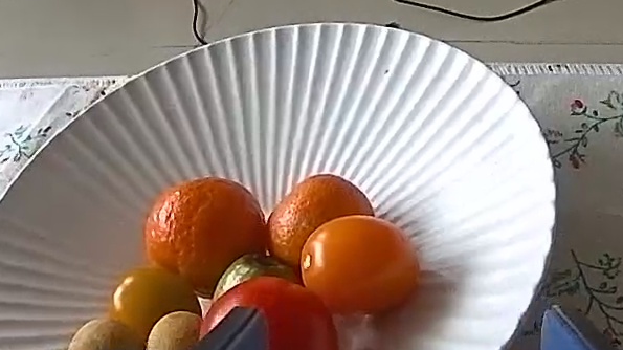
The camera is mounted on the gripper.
How wide does the hand have to open to take the orange tomato at (355, 263)? -> Approx. 34 mm.
